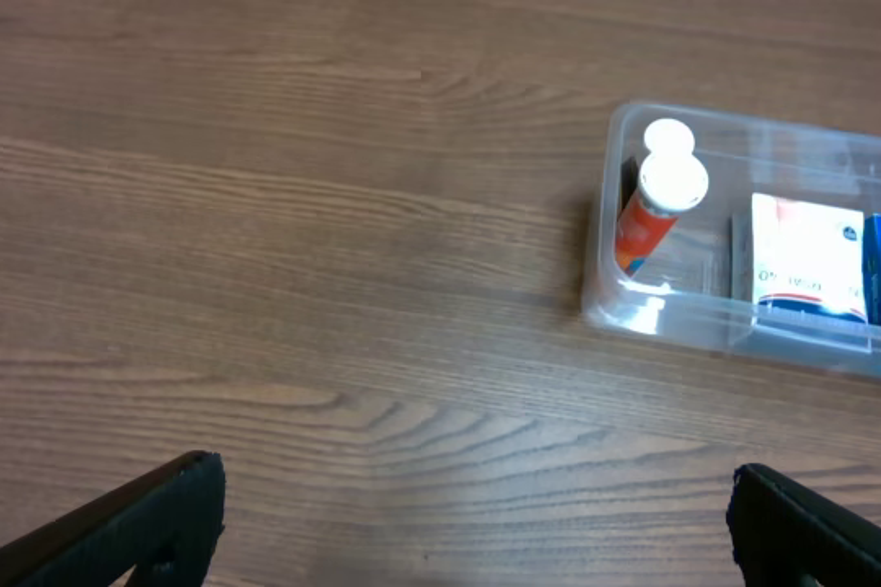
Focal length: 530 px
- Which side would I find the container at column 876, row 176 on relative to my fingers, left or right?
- I'm going with right.
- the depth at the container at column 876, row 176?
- The camera is 349 mm from the container at column 876, row 176.
